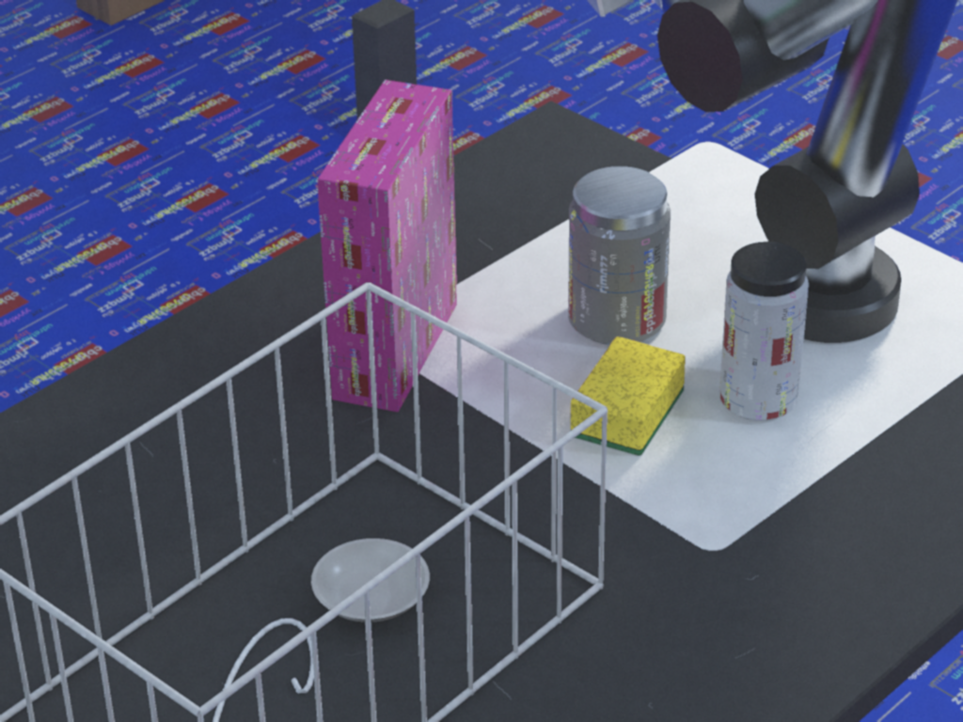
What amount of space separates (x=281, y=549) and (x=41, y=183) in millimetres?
1778

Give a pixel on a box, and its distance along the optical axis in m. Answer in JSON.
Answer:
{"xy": [388, 240], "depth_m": 1.828}

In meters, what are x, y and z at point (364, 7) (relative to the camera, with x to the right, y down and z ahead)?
(-0.194, -0.587, 3.873)

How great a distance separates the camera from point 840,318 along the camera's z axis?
1.98 meters

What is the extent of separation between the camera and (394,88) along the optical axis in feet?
6.30

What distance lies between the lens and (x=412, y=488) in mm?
1857

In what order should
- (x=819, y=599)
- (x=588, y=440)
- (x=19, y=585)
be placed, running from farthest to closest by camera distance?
(x=588, y=440) > (x=819, y=599) > (x=19, y=585)

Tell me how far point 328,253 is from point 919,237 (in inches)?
64.69

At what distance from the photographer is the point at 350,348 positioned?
190.7 centimetres

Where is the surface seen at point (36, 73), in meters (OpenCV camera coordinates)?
(-0.708, -0.457, 3.715)

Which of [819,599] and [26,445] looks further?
[26,445]

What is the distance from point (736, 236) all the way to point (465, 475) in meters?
0.41

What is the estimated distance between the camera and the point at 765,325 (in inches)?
72.88

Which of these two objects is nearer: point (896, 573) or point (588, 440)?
point (896, 573)

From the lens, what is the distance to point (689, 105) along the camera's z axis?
361.0cm

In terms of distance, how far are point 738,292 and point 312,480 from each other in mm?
371

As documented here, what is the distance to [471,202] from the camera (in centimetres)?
218.1

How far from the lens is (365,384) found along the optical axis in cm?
192.6
